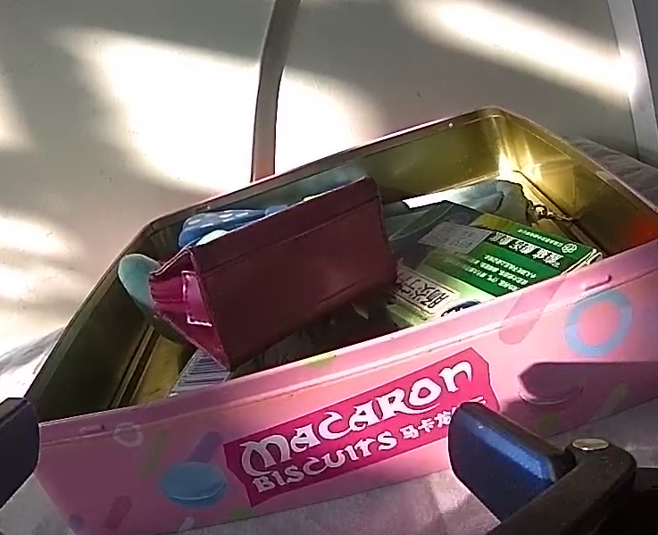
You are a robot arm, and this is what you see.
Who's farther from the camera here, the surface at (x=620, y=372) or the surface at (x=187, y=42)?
surface at (x=187, y=42)
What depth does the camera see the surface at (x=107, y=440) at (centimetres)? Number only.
24.7
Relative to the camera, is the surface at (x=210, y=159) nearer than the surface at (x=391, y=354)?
no
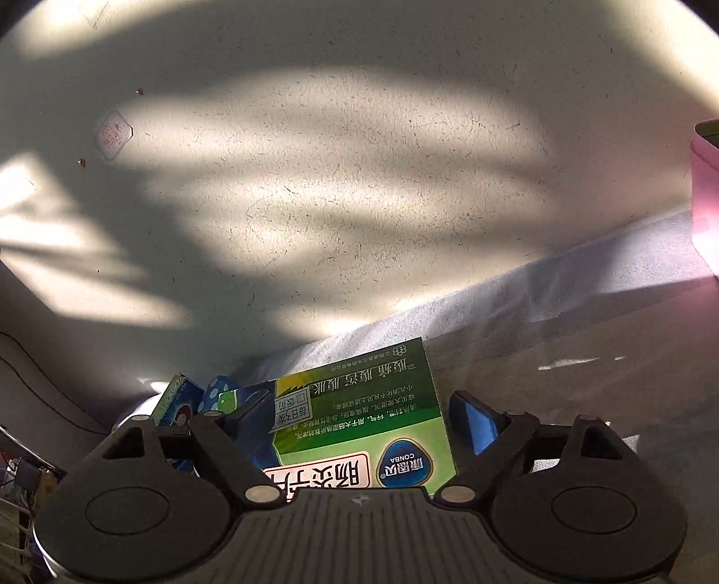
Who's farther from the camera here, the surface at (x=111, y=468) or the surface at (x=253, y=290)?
surface at (x=253, y=290)
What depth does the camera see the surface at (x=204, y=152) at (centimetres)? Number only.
15.3
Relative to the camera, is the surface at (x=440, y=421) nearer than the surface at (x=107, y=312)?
yes
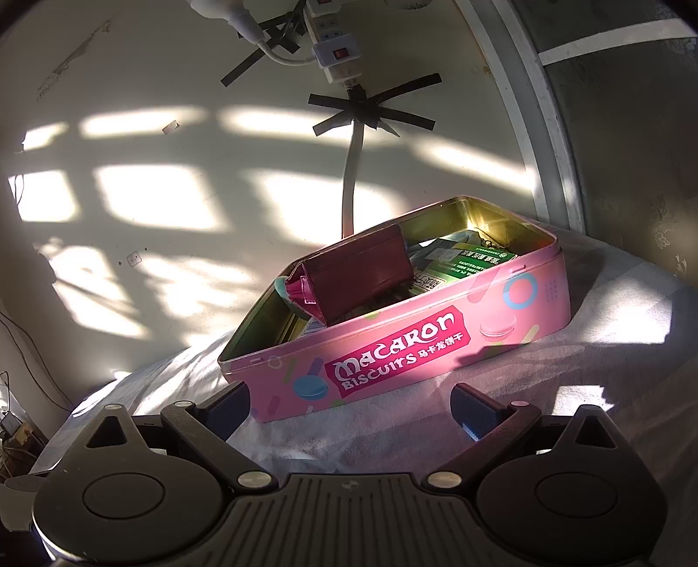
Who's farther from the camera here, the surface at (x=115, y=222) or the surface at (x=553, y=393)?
surface at (x=115, y=222)
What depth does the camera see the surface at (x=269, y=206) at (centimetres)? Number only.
49.8
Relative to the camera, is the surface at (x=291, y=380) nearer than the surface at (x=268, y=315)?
yes
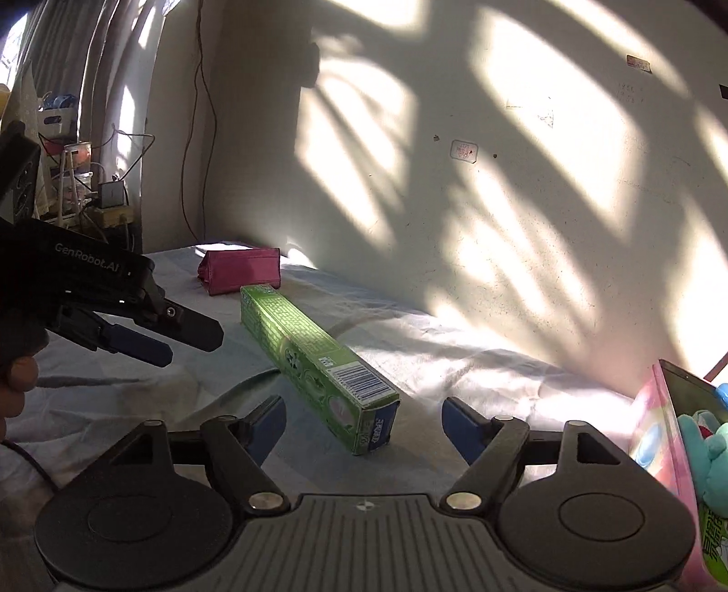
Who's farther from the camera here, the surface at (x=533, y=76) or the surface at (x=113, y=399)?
surface at (x=533, y=76)
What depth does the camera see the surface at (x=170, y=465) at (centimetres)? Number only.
6.0
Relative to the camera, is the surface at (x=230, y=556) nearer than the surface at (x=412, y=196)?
yes
